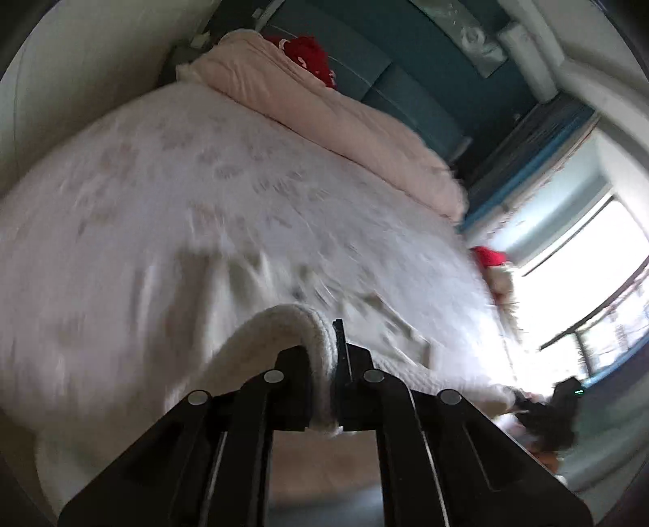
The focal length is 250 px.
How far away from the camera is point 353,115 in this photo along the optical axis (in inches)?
39.09

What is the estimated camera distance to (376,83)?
142.2 cm

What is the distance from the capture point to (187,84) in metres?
0.62

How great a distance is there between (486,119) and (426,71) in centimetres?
76.9

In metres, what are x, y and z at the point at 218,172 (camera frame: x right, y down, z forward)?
(-0.232, -0.200, 0.488)

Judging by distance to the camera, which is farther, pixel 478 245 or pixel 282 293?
pixel 478 245

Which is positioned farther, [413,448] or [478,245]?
[478,245]

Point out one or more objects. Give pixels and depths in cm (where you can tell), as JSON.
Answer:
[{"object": "pink duvet", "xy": [325, 110], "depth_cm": 86.6}, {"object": "bed", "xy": [162, 203], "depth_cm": 35.8}, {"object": "cream knit cardigan", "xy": [284, 324]}]

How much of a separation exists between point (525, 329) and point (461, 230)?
1.14 m

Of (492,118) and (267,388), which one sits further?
(492,118)

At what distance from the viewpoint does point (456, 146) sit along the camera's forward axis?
184.0 cm

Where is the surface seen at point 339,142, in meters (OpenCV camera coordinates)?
(0.063, -0.503, 0.951)

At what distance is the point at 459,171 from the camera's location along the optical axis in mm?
2045

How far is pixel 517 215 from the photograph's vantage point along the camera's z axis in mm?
1763

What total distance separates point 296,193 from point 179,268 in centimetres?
38.2

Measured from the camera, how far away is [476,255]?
6.592 feet

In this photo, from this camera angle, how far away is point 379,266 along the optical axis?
67.3cm

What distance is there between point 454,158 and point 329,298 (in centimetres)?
215.4
